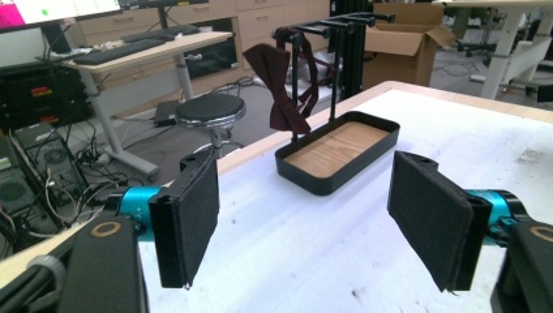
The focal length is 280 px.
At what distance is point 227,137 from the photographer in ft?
6.233

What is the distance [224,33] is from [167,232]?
1.758 meters

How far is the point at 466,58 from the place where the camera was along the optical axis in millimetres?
3068

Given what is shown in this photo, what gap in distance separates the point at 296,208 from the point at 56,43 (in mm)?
1586

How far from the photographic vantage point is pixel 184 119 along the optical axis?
117.7 centimetres

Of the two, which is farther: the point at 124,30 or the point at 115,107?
the point at 124,30

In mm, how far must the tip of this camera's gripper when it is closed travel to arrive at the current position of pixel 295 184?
277

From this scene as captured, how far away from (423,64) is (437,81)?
0.750 metres

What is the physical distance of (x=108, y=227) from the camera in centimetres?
6.4

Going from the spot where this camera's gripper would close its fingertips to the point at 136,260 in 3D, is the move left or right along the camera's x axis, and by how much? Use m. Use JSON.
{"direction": "left", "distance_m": 0.037}

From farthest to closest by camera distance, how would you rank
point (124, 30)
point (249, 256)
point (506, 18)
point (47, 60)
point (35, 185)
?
point (124, 30), point (506, 18), point (47, 60), point (35, 185), point (249, 256)

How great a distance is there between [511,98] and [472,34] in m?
2.110

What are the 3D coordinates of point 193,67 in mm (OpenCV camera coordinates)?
(-787, -848, 2677)

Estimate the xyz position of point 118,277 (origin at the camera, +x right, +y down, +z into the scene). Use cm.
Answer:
(-2.8, 2.1, 5.0)

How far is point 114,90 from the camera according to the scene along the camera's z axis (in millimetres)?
1616

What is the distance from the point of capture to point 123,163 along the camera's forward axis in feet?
5.482

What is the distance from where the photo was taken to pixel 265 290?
10.23 inches

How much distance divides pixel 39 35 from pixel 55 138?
1.258 metres

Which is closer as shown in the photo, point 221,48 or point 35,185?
point 35,185

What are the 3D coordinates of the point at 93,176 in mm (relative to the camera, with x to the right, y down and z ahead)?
(-1033, 113, 1583)

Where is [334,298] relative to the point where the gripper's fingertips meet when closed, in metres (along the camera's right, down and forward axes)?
(0.041, 0.117, 0.135)

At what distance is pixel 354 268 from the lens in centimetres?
27.3

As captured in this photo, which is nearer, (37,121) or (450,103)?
(450,103)

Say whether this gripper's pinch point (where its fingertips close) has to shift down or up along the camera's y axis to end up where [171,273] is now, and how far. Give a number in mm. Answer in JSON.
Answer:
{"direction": "down", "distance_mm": 22}

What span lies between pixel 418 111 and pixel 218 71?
256.2 cm

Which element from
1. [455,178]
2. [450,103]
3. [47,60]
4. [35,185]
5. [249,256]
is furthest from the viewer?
[47,60]

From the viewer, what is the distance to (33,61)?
2038mm
